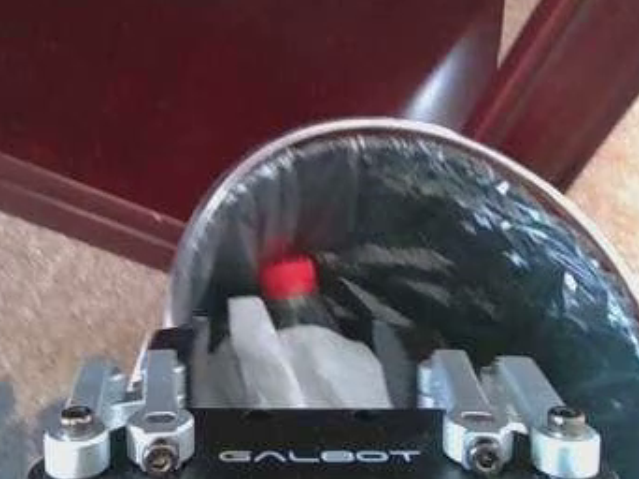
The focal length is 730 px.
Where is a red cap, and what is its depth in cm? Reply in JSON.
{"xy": [290, 275], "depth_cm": 43.0}
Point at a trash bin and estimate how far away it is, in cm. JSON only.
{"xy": [436, 238], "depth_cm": 41.3}
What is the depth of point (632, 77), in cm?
40.2
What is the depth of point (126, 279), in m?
0.570
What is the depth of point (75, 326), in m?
0.539
